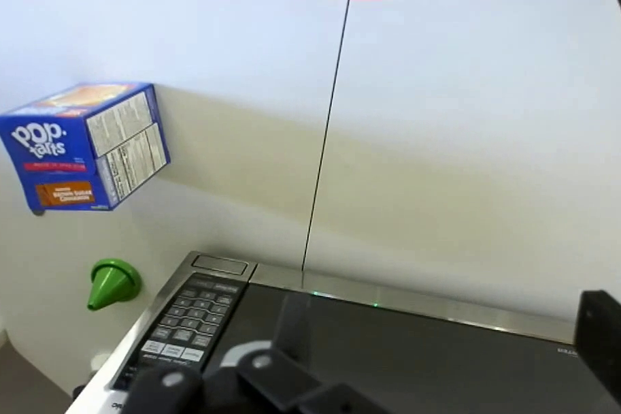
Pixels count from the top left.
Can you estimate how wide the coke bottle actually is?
coke bottle not visible
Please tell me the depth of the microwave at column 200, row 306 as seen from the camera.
~57.4 centimetres
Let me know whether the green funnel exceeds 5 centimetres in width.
yes
